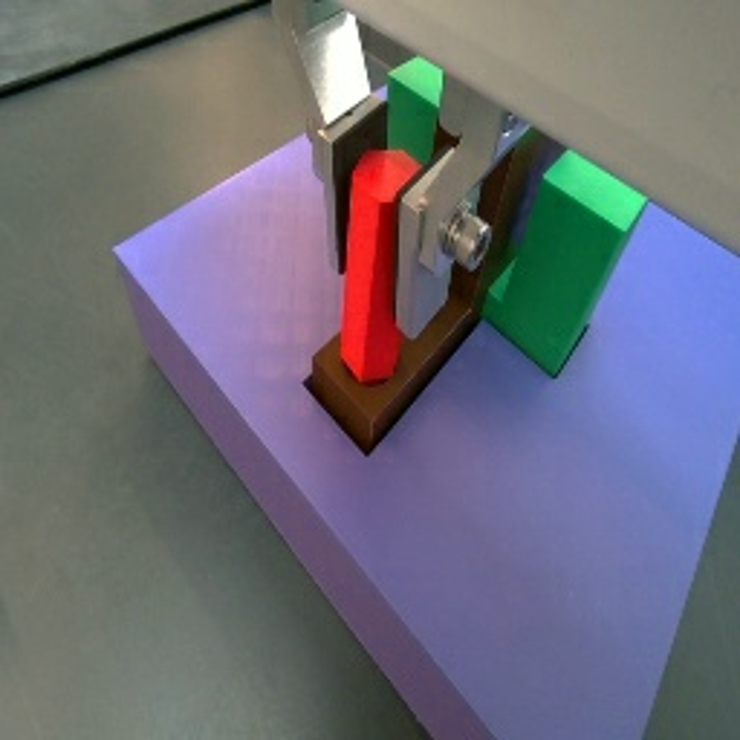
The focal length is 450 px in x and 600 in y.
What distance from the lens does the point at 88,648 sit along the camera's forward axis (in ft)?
0.557

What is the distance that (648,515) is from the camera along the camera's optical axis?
15.7cm

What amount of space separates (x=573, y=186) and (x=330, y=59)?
8.7cm

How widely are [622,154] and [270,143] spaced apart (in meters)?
0.319

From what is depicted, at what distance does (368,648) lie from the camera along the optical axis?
173 mm

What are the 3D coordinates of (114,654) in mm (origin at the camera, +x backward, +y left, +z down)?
(-170, 94, 81)

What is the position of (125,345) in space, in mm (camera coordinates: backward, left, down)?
(-240, 126, -10)

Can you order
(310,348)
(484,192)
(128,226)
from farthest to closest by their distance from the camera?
1. (128,226)
2. (310,348)
3. (484,192)

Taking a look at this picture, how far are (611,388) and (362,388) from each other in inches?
4.12

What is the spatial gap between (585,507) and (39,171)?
357 millimetres

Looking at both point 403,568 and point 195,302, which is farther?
point 195,302

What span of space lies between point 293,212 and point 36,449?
5.74 inches

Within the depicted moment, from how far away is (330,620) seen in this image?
0.601 feet

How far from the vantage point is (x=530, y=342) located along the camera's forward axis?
0.183 metres

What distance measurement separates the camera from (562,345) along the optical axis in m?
0.173

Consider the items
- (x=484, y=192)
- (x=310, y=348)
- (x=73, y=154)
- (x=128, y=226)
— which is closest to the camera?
(x=484, y=192)

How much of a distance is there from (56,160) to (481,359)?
0.307m

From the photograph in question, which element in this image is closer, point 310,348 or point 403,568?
point 403,568

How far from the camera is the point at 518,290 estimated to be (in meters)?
0.177

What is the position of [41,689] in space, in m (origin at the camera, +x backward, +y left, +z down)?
(-0.163, 0.116, 0.087)

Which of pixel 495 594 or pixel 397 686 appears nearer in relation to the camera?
pixel 495 594

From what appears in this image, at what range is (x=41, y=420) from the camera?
0.702 ft

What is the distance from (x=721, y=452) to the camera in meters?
0.173
